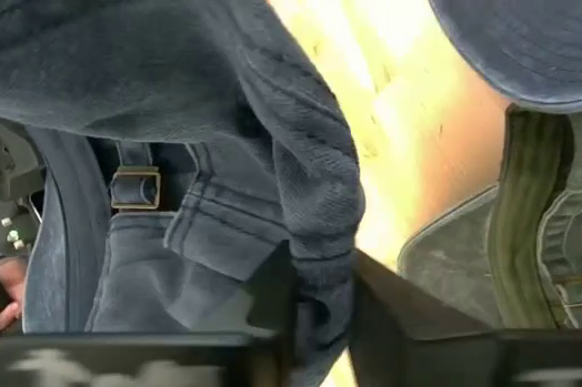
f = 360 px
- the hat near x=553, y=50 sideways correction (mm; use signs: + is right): +109
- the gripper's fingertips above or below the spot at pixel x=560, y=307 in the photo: above
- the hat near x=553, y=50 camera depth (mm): 160
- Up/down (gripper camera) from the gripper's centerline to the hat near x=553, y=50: up
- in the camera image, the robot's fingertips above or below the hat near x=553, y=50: below
